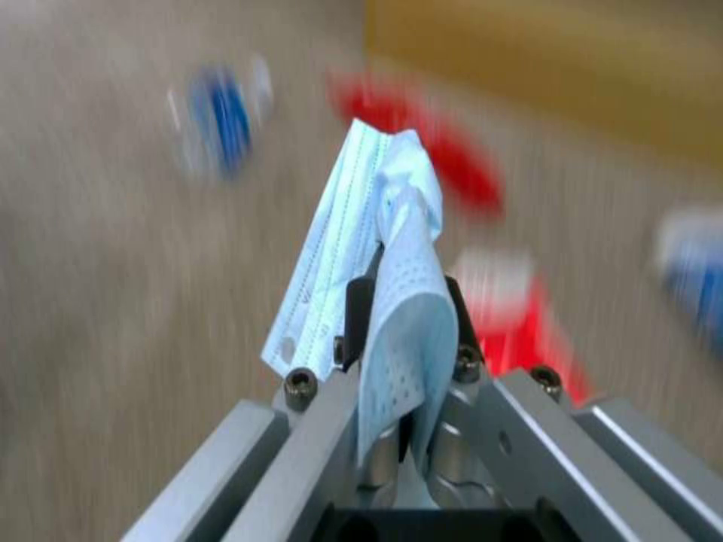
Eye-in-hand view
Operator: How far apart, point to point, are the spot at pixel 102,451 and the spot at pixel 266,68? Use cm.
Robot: The estimated distance from the spot at pixel 266,68 to the spot at pixel 102,451 is 49.2 cm.
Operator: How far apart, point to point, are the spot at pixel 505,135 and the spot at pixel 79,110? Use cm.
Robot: The estimated distance from the spot at pixel 79,110 to the spot at pixel 505,135 is 62.0 cm.
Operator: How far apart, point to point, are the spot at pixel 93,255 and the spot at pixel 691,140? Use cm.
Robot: The estimated distance from the spot at pixel 691,140 to the spot at pixel 93,255 is 75.6 cm.
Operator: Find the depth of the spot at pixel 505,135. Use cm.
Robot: The distance from the camera to the spot at pixel 505,135 is 52.4 cm.
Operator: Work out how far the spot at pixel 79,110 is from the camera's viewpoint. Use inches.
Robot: In this image, the depth of the spot at pixel 79,110 is roughly 20.7 in.
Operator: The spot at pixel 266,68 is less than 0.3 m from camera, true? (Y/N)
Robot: N.
